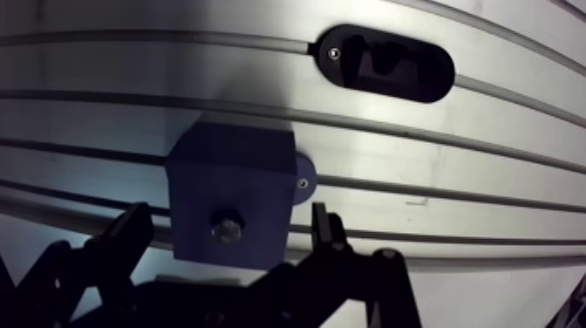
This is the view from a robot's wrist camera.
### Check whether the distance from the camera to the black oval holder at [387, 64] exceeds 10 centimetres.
yep

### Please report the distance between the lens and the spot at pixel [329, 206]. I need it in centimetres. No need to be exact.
28 centimetres from the camera.

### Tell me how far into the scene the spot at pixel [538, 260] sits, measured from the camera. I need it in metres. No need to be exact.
The camera is 0.32 metres from the spot at pixel [538, 260].

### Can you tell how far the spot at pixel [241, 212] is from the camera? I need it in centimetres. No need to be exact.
Looks like 20 centimetres.

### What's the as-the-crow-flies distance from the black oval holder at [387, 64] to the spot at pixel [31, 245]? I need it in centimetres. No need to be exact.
Somewhere around 39 centimetres.

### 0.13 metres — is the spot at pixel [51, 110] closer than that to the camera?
nope

